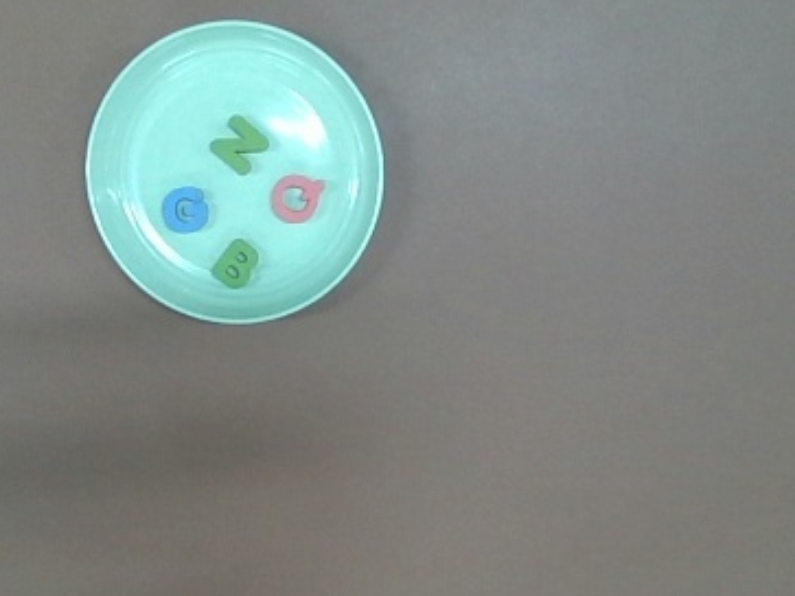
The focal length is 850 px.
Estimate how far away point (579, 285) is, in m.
0.596
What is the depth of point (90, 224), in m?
0.596
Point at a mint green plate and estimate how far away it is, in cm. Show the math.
Location: (237, 165)
Opposite edges: (234, 23), (234, 323)
Apparent span = 323 − 23 = 300 px
True span ≈ 19.8 cm
Depth = focal length × true span / apparent span = 850 × 19.8 / 300 = 56.1 cm
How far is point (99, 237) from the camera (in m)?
0.598
